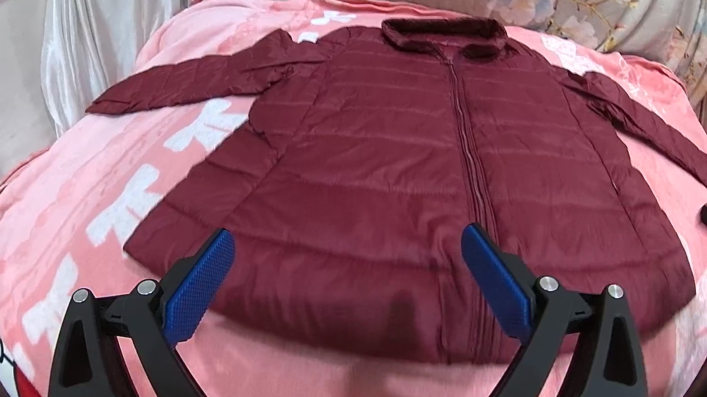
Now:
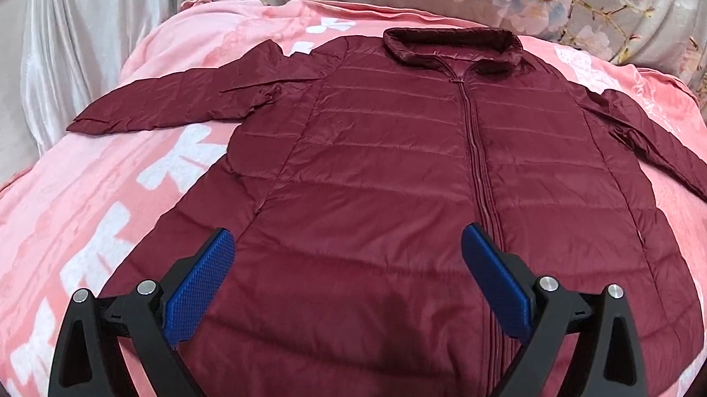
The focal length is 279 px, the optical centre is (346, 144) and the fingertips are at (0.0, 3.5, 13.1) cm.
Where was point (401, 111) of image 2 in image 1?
[397, 84]
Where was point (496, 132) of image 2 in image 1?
[480, 101]
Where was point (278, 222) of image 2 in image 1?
[299, 162]
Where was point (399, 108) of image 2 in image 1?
[395, 82]
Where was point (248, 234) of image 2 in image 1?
[273, 173]
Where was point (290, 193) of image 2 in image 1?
[307, 143]
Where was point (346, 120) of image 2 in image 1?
[350, 91]
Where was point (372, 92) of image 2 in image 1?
[372, 71]
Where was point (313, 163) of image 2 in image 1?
[324, 122]
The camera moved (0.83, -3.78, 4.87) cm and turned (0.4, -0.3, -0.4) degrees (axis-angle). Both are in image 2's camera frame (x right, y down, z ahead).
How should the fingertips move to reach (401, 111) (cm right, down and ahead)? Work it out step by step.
Match in image 1: (397, 84)
Lens distortion: small
Corrected for the turn = (397, 84) rotated by (-0.4, 0.3, 0.4) degrees = (399, 86)
Shift in y = 86 - 111 = -25 px
Pixels from centre = 86 - 144 = -58 px
Depth = (focal length × move down - pixels from centre × move ahead) / shift = (279 × (-3.78) - (-58) × 4.87) / (-25) = (-1054.62 - (-282.46)) / (-25) = -772.16 / (-25) = 30.9 cm
Right of the camera ≈ 6.2 cm
Down from the camera ≈ -3.7 cm
Offset = (right, down, depth) - fingertips = (6.2, -3.7, 30.9) - (0.0, 3.5, 13.1) = (6.2, -7.2, 17.8) cm
Between the fingers? no
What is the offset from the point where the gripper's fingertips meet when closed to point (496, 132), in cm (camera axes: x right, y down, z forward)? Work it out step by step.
Match in image 1: (480, 101)
Lens distortion: too large to triangulate
Depth by eye ≈ 26.6 cm
Right of the camera ≈ 16.0 cm
Down from the camera ≈ -1.3 cm
Offset = (right, down, depth) - fingertips = (16.0, -1.3, 26.6) - (0.0, 3.5, 13.1) = (16.0, -4.8, 13.5) cm
Between the fingers? no
